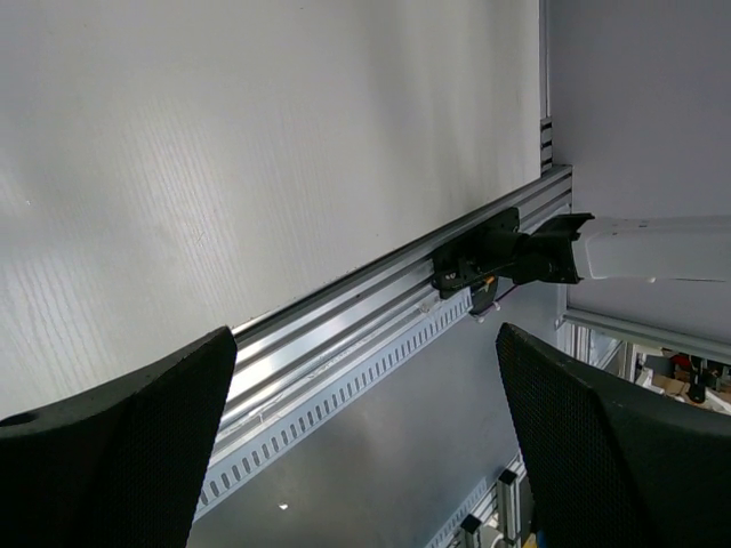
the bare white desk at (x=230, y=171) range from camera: 35.6 centimetres
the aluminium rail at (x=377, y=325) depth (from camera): 51.4 centimetres
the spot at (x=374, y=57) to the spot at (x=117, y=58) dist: 23.9 centimetres
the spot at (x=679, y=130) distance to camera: 66.9 centimetres
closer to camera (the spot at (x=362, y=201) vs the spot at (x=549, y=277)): The spot at (x=362, y=201)
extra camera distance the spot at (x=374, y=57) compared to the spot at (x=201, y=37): 11.8 centimetres
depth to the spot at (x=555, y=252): 51.9 centimetres
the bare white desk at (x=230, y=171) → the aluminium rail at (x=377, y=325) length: 24.3 centimetres
